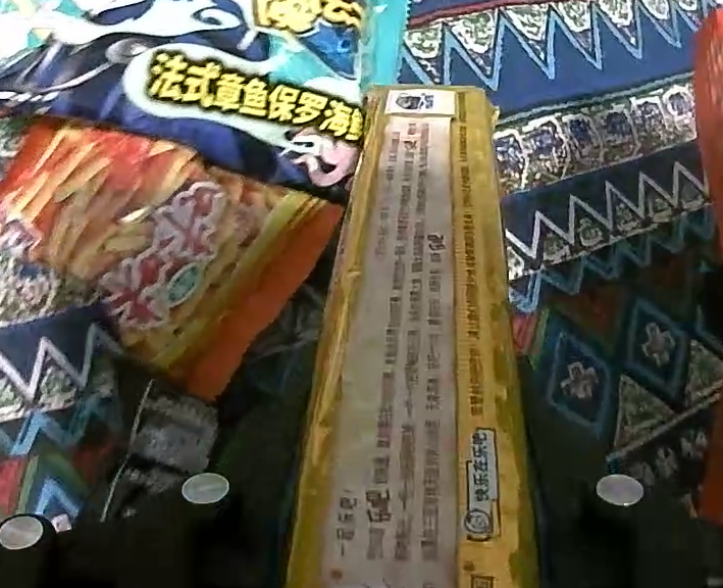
Prompt: At which pixel can you see a long gold snack packet, and how far away, in meters? Format: JSON
Response: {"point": [421, 390], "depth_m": 0.09}

Prompt: camera to the orange-red stick-snack bag at x=166, y=247 distance pls
Measure in meters. Format: JSON
Response: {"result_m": 0.17}

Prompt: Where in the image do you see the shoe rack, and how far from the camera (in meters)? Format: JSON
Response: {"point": null, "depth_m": null}

